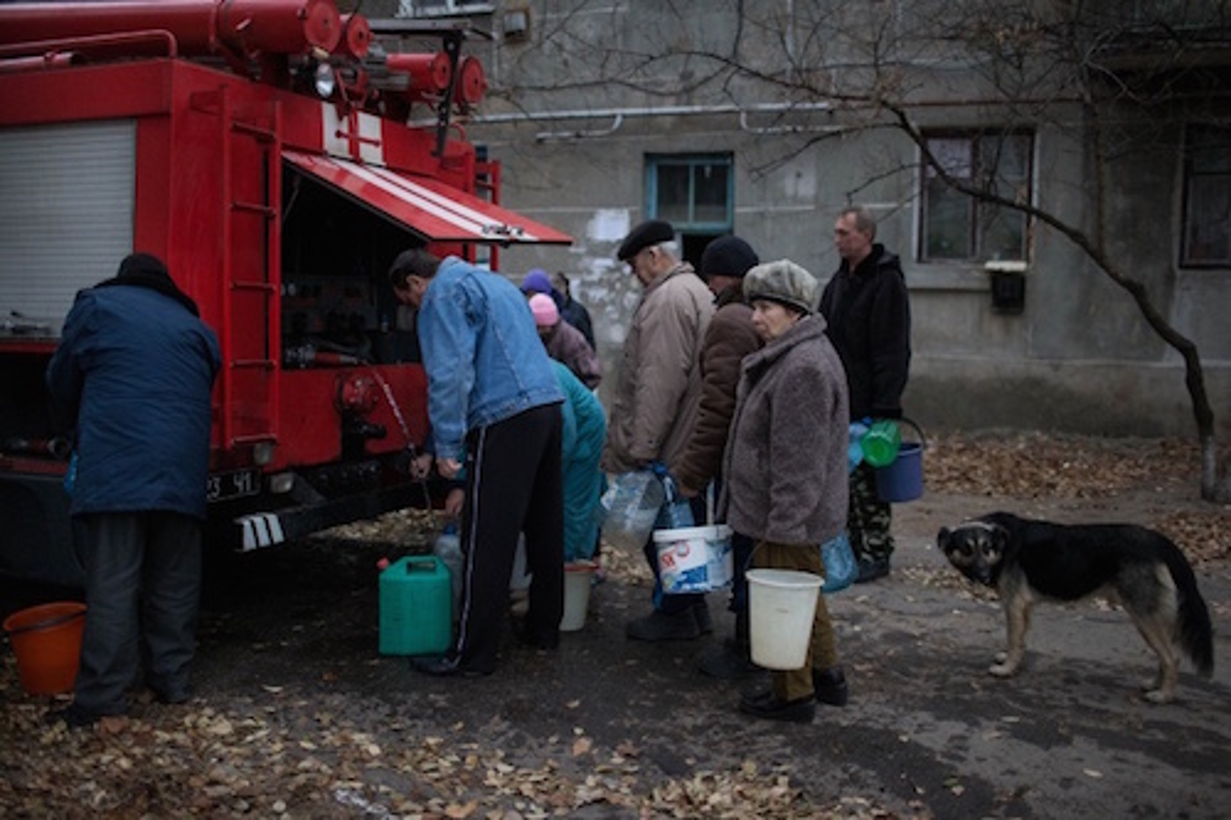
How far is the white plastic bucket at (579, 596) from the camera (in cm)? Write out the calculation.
Edge pixels: (580, 561), (574, 632)
True size ≈ 36.3 cm
Apparent size = √((580 − 574)² + (632 − 561)²) = 71 px
Focal length ≈ 1190 px
Distance = focal length × true size / apparent size = 1190 × 36.3 / 71 = 608.4 cm
